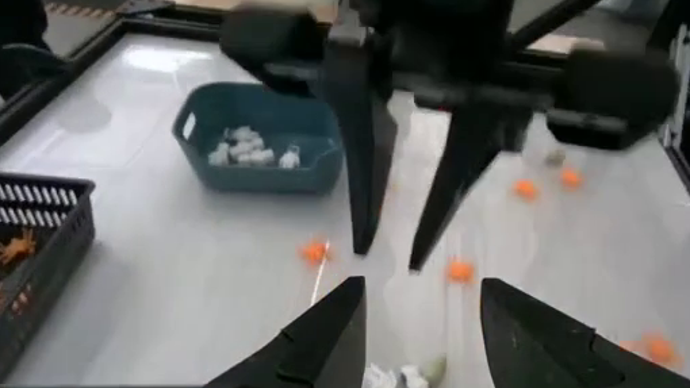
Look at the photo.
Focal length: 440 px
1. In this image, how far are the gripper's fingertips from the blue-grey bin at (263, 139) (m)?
About 0.394 meters.
